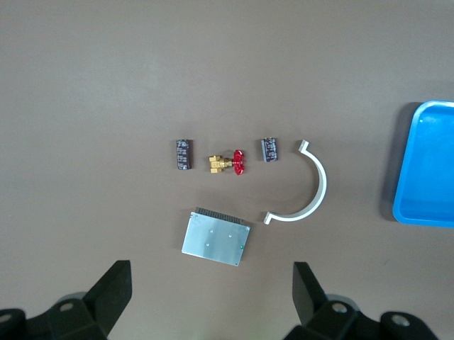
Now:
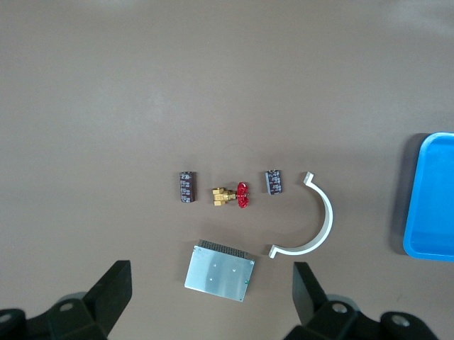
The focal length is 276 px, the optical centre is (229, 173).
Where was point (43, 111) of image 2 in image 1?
[35, 76]
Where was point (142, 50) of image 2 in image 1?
[136, 13]
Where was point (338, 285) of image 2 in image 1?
[329, 250]
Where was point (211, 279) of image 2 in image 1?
[207, 245]
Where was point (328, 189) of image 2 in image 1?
[323, 157]
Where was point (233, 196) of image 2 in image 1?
[230, 163]
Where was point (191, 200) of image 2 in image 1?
[188, 167]
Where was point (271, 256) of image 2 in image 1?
[266, 223]
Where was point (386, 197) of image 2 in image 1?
[379, 166]
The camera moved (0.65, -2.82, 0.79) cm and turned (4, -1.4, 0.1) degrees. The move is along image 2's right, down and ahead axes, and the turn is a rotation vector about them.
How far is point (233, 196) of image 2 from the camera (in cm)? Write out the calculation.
In image 1: (230, 163)
Lens distortion: small
Without the rotation = (230, 163) rotated by (-4, 1.4, -0.1) degrees = (237, 182)
Shift in y = 182 - 196 = -14 px
Pixels from centre = 182 - 173 = 9 px
Depth = (focal length * move down - pixels from centre * move ahead) / shift = (276 * (-2.82) - 9 * 0.79) / (-14) = (-778.32 - 7.11) / (-14) = -785.43 / (-14) = 56.1 cm
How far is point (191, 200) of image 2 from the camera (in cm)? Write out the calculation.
In image 1: (188, 167)
Lens distortion: small
Without the rotation = (188, 167) rotated by (-4, 1.4, -0.1) degrees = (195, 186)
Shift in y = 186 - 200 = -14 px
Pixels from centre = 186 - 173 = 13 px
Depth = (focal length * move down - pixels from centre * move ahead) / shift = (276 * (-2.82) - 13 * 0.79) / (-14) = (-778.32 - 10.27) / (-14) = -788.59 / (-14) = 56.3 cm
